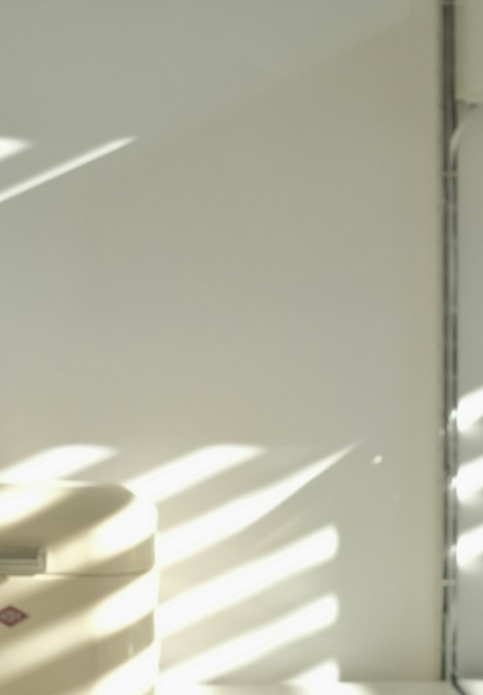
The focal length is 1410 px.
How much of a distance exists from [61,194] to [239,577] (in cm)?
62

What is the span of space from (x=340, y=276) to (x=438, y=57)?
35 cm

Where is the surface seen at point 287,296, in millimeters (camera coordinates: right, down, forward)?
(67, -75, 2072)

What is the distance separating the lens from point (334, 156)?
6.81ft

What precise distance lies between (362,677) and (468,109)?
85 cm

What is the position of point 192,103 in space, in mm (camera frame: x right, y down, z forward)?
(-71, -352, 2058)

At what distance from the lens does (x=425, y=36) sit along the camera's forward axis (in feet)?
6.84

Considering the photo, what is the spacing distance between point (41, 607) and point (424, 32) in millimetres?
994

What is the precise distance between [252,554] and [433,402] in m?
0.35

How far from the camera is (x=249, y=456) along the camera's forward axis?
2.07 m

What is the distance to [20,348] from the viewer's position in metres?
2.05

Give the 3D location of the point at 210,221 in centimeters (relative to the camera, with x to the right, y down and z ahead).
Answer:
(-5, -18, 206)

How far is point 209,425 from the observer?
207cm

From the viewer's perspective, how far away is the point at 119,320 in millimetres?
2056

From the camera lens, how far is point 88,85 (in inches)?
80.6

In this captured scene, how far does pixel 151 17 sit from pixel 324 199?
361mm

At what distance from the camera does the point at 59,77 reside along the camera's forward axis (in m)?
2.05

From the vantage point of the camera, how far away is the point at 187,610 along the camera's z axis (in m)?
2.07
